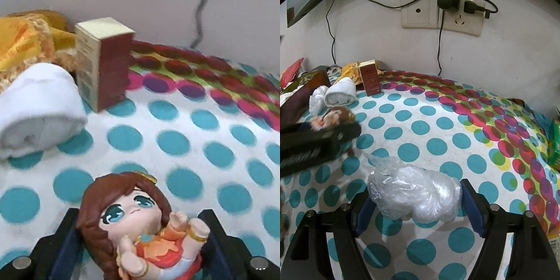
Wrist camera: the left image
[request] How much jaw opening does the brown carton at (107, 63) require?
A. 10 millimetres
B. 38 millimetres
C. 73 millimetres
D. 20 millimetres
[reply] B
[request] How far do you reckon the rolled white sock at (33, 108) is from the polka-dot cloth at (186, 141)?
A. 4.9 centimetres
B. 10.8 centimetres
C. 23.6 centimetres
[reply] B
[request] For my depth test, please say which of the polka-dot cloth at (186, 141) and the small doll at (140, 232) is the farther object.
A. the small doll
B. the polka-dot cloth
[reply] B
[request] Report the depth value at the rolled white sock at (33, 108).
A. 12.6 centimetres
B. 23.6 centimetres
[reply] A
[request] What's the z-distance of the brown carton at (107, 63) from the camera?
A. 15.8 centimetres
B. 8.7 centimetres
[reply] A
